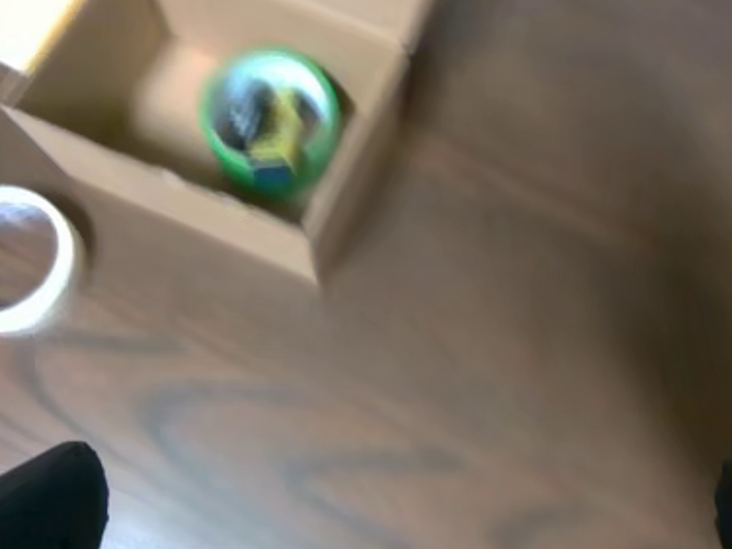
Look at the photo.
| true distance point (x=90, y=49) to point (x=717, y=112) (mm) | 458 |
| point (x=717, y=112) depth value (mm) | 480 |
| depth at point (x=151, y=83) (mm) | 474 |
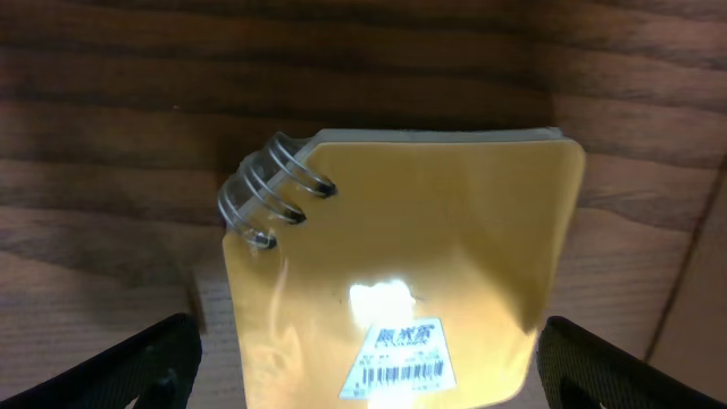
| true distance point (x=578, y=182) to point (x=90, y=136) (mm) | 108 |
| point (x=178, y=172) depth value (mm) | 82 |
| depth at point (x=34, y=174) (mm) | 79 |
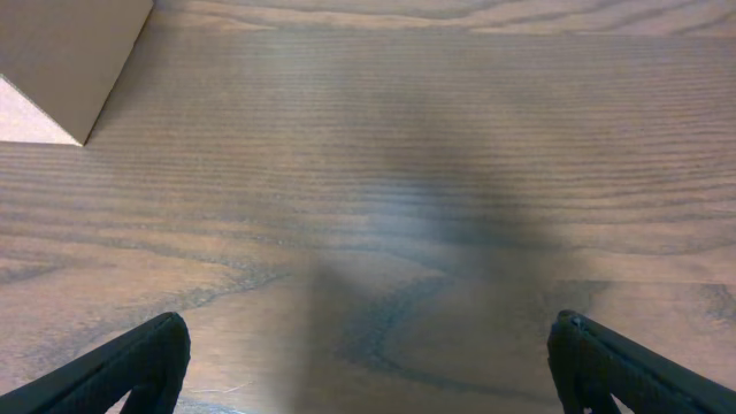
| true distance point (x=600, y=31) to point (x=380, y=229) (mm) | 222 |
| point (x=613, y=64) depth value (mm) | 249 |
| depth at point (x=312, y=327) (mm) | 173 |
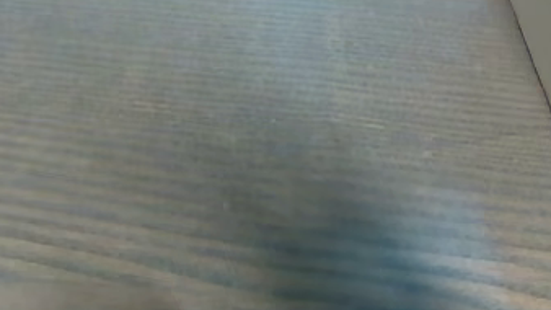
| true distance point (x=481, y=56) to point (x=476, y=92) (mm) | 22 |
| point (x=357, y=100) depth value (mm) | 231 |
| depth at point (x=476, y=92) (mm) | 233 |
